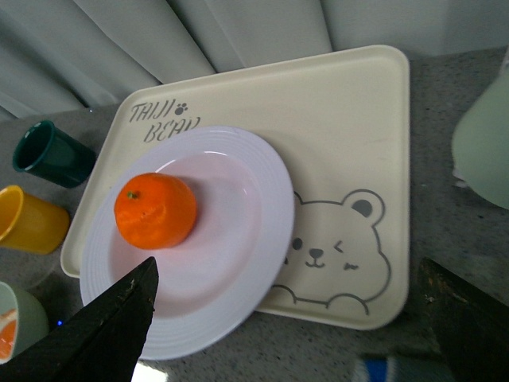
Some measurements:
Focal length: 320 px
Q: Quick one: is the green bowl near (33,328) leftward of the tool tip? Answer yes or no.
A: yes
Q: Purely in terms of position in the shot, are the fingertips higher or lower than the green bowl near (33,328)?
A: higher
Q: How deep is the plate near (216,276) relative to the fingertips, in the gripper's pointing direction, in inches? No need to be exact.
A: approx. 6 inches
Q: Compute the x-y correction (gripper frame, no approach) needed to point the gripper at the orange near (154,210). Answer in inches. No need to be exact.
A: 4 inches to the left; 3 inches down
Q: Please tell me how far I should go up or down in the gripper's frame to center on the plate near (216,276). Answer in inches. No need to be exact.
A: 6 inches down
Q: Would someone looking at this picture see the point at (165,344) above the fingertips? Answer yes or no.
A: no
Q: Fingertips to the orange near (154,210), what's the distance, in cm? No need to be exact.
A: approx. 20 centimetres
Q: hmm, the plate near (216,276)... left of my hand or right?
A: left
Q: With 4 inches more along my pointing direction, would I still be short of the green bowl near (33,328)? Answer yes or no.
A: yes
